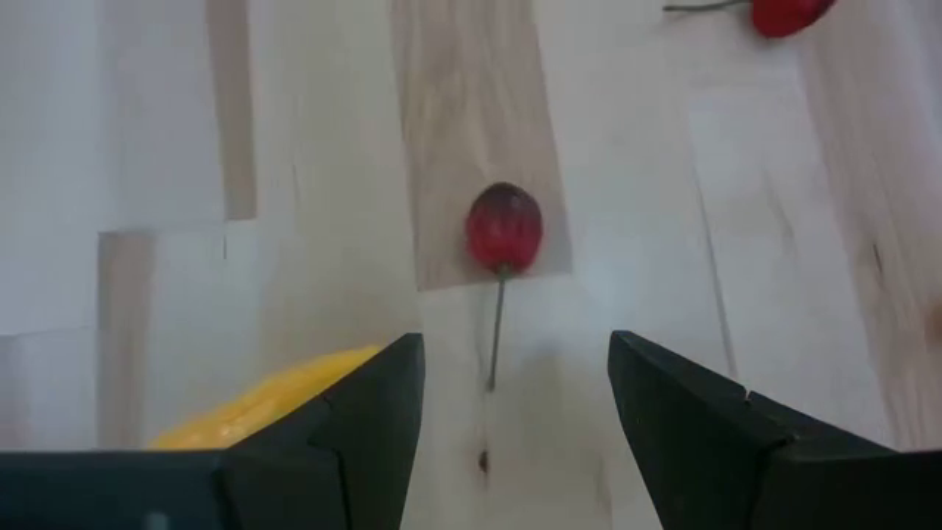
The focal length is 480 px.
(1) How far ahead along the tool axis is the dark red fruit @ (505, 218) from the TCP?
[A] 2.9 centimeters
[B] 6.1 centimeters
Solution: A
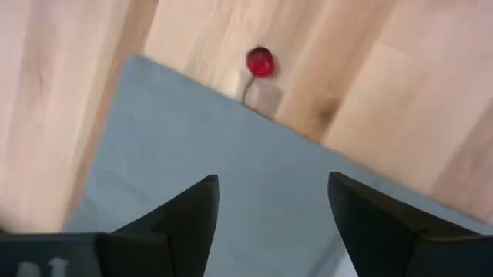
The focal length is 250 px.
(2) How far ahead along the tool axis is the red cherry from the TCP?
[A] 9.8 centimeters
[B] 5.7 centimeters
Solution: A
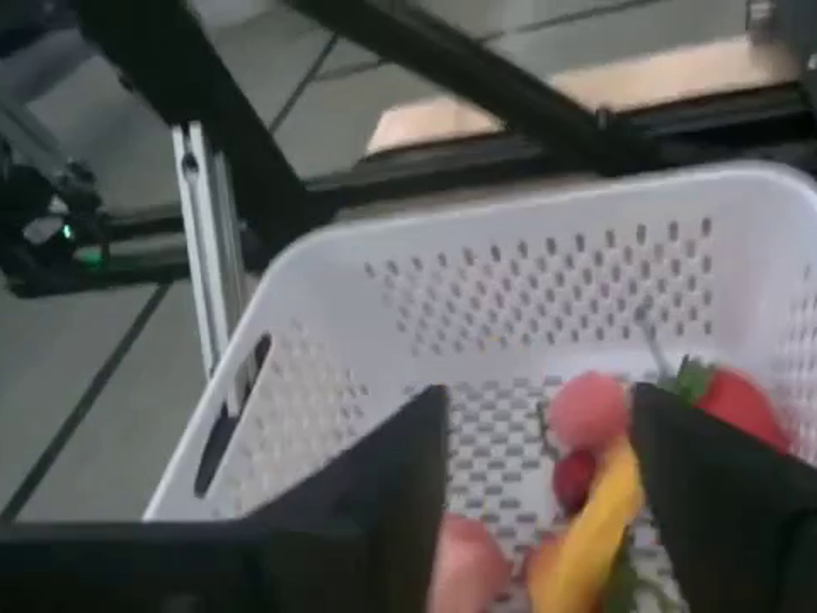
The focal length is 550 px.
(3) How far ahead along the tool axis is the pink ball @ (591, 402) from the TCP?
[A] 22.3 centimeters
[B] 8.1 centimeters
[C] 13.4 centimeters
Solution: B
